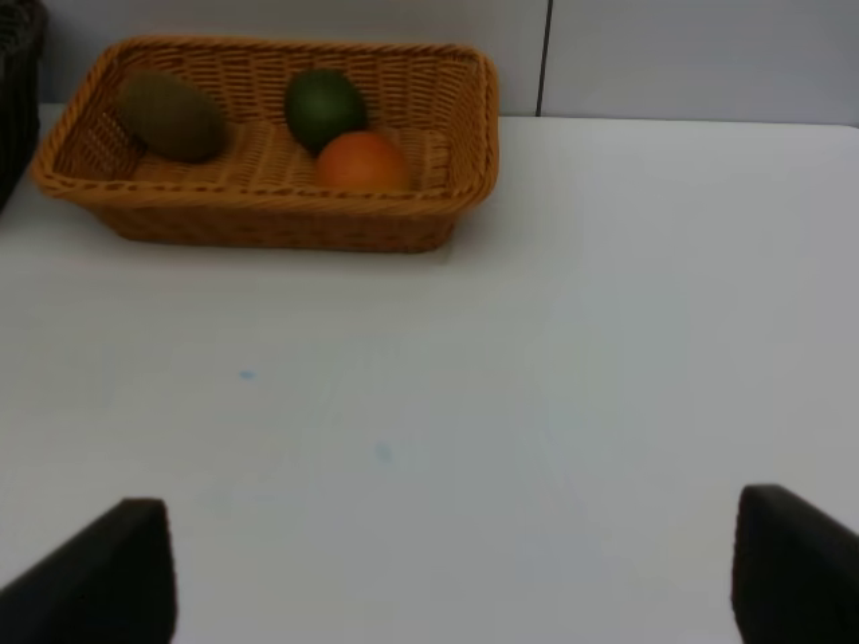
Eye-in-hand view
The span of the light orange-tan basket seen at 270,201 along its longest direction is 0.297 metres.
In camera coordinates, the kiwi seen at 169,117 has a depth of 0.576 metres.
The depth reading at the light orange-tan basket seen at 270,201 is 0.489 metres.
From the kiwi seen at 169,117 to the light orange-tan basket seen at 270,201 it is 0.143 metres.
